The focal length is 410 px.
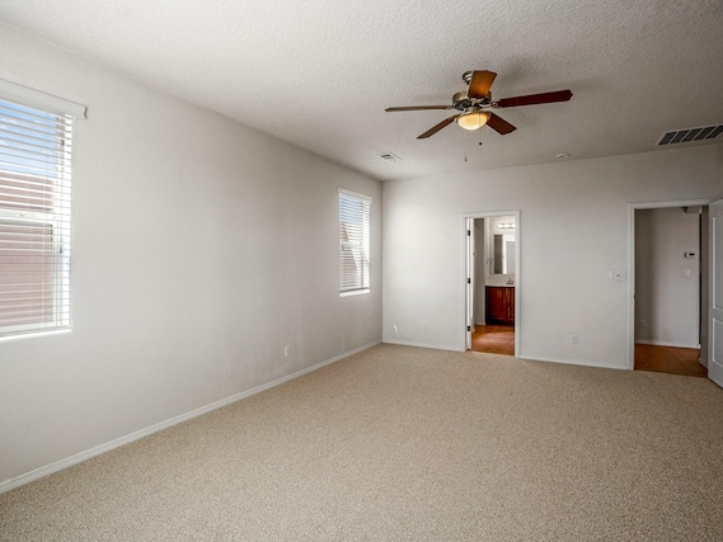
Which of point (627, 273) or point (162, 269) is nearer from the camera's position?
point (162, 269)

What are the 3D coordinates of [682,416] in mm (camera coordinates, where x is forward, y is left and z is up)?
(3643, -2735, -1246)

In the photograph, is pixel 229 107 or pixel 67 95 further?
pixel 229 107

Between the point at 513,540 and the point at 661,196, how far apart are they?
15.8 feet

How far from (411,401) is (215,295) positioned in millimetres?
2099

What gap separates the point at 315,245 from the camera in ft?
16.8

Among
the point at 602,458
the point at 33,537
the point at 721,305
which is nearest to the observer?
the point at 33,537

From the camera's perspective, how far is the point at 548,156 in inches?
210

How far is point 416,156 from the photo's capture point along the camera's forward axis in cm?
526

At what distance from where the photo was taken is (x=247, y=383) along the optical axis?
13.3ft

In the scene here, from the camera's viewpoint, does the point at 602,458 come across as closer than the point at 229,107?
Yes

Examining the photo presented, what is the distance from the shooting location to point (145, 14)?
7.35 feet

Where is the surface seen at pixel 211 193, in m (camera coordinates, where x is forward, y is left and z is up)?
(3.65, 1.35, 0.70)

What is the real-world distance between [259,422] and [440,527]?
1.81 meters

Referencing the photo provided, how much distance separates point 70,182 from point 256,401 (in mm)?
2415

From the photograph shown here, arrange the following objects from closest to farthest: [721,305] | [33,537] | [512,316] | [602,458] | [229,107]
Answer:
[33,537]
[602,458]
[229,107]
[721,305]
[512,316]

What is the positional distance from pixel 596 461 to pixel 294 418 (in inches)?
88.2

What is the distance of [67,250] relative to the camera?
2.61 metres

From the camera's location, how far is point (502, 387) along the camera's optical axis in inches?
176

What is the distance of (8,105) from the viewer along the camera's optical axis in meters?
2.35

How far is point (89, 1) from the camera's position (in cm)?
212

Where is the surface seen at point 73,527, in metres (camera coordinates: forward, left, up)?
(1.99, 1.44, -1.28)

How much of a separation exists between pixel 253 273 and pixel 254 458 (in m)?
1.92
